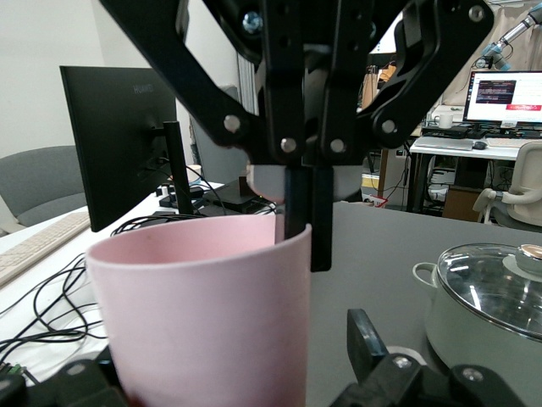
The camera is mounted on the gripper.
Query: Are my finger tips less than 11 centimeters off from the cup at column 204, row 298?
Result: Yes
